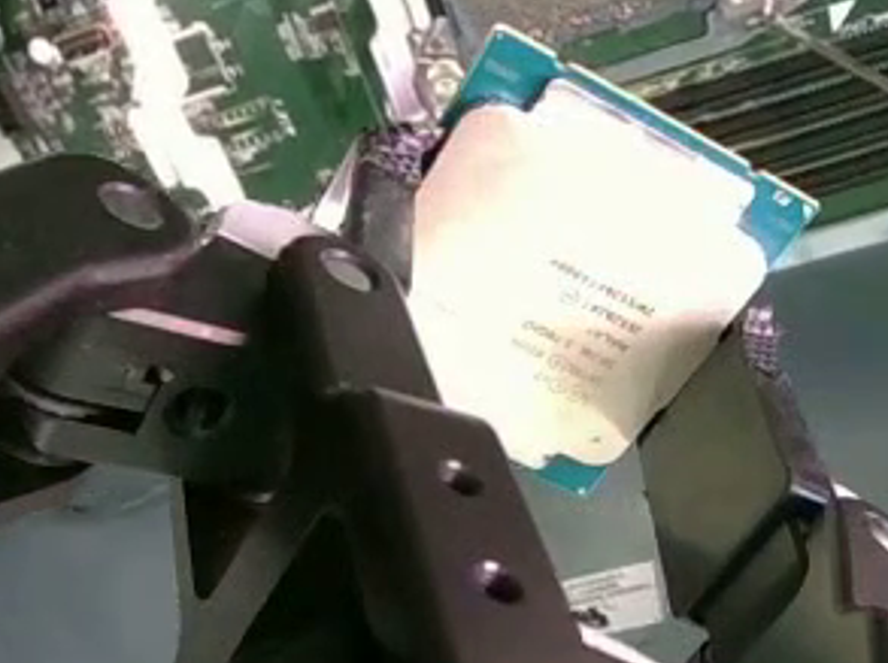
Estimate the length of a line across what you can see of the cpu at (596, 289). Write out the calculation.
Actual size ≈ 4.3 cm
Edges: (418, 185), (705, 354)
Size in the image = √((705 - 418)² + (354 - 185)²) = 333 px
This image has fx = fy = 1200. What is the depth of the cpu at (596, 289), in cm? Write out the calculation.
Distance = focal length × actual size / size in the image = 1200 × 4.3 / 333 = 15.5 cm
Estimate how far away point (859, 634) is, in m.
0.10
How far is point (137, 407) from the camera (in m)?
0.11
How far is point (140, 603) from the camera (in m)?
0.28
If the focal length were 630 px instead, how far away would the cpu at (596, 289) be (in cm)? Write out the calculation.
Distance = focal length × actual size / size in the image = 630 × 4.3 / 333 = 8.1 cm
